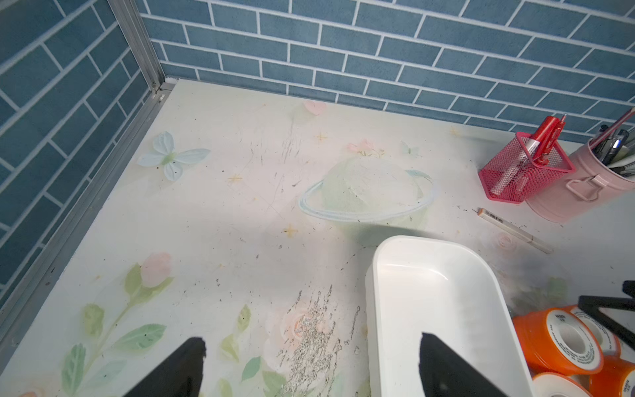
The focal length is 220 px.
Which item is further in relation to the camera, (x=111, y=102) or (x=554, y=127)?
(x=111, y=102)

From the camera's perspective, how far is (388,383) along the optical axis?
0.896ft

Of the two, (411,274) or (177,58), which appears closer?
(411,274)

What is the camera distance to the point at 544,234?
0.418 meters

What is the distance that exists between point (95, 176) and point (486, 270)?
66.1 centimetres

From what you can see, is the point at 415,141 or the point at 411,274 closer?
the point at 411,274

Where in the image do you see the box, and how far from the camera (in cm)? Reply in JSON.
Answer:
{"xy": [429, 292], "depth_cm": 33.4}

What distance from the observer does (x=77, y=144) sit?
1.265 feet

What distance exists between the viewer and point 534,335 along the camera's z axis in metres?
0.285

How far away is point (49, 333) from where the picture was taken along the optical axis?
263 mm

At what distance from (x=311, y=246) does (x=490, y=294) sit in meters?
0.244

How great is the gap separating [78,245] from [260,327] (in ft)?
0.943

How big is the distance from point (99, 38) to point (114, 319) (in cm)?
46.3

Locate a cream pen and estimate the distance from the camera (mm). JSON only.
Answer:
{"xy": [516, 230], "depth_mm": 404}

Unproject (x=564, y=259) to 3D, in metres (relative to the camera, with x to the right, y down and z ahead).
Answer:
(0.454, 0.079, 0.396)

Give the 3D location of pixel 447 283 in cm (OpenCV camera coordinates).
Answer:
(21.3, 10.5, 34.5)

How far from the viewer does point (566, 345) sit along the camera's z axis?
27.1cm

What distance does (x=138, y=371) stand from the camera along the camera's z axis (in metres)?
0.255

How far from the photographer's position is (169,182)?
0.381 metres
